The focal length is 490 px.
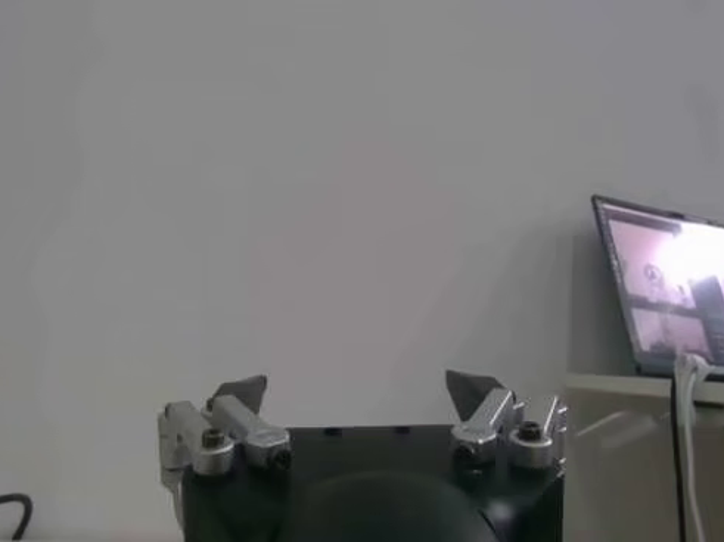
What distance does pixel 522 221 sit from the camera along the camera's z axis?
685mm

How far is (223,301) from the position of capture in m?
0.55

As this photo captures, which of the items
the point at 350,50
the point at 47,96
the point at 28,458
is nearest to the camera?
the point at 28,458

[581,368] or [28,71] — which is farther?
[581,368]

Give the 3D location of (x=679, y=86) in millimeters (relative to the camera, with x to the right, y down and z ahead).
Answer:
(526, -307, 823)

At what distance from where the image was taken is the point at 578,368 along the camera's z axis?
0.67 metres

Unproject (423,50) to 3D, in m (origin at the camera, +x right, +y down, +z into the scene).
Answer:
(0.085, -0.305, 0.681)

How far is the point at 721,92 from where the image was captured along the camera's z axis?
0.85m

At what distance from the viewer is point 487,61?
2.333ft

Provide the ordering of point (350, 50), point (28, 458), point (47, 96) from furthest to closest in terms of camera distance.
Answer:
point (350, 50) > point (47, 96) > point (28, 458)

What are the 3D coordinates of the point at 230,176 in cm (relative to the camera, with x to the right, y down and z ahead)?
(-15.6, -11.2, 57.2)

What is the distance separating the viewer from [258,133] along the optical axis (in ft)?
1.94

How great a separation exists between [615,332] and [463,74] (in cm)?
42.5

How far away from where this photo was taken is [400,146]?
645mm

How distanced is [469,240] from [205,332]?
1.167ft

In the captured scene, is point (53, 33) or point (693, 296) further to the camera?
point (693, 296)

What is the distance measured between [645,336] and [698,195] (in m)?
0.35

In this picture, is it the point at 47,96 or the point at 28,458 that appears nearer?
the point at 28,458

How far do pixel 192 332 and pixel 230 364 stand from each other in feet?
0.18

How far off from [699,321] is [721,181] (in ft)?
1.06

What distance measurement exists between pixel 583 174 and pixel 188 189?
56.0 centimetres

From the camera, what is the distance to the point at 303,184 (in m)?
0.60

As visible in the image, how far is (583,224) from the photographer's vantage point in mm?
717
